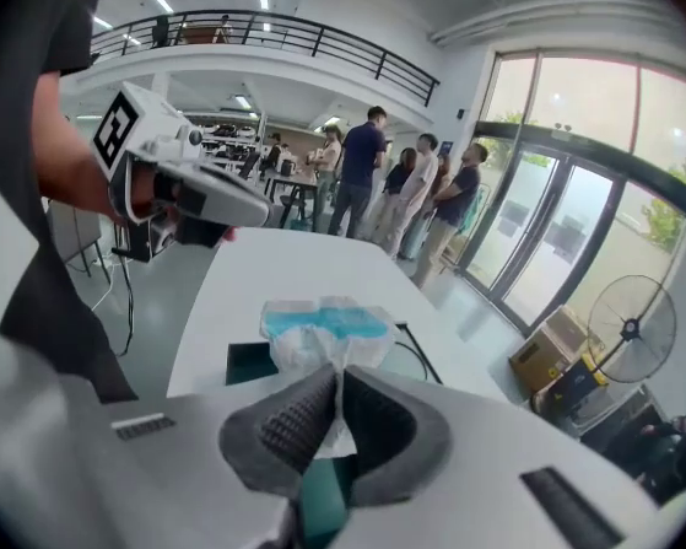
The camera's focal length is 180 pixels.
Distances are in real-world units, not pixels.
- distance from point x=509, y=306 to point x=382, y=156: 9 feet
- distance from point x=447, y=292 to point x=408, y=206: 4 feet
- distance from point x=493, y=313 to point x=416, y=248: 5 feet
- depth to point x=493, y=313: 8 feet
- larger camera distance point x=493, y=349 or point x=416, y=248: point x=416, y=248
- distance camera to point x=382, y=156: 5 feet
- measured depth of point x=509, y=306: 7 feet
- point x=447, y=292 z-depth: 8 feet
